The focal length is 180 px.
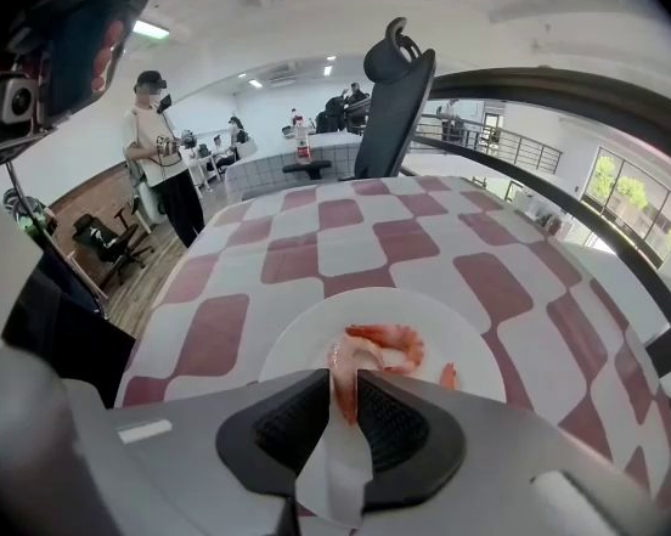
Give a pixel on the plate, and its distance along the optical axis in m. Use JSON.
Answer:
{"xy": [297, 340], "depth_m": 0.123}

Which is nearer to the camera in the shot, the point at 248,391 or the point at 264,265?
the point at 248,391

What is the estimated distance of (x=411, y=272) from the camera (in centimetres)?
16.9

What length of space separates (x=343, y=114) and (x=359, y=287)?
2.488m

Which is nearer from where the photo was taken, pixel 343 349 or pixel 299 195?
pixel 343 349

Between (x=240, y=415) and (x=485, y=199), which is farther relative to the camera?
(x=485, y=199)

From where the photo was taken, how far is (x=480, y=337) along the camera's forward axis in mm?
103

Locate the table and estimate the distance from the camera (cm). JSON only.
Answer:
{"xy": [356, 248], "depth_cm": 20.5}

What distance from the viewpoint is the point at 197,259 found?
233 millimetres

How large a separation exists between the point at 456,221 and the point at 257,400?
0.947 feet

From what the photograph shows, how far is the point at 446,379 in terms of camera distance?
3.64 inches

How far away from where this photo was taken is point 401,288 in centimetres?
15.7

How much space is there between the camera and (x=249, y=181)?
2.938 feet

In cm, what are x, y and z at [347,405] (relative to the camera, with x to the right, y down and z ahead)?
(0.7, 8.6, 9.8)

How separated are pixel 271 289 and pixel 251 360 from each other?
0.229ft

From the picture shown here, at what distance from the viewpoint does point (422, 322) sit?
12.2 cm

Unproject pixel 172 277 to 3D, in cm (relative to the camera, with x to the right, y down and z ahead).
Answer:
(-23.0, 1.1, 21.0)

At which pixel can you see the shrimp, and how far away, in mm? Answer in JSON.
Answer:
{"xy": [381, 343], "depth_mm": 117}

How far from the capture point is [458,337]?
0.355ft

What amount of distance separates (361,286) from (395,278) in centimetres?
3.3
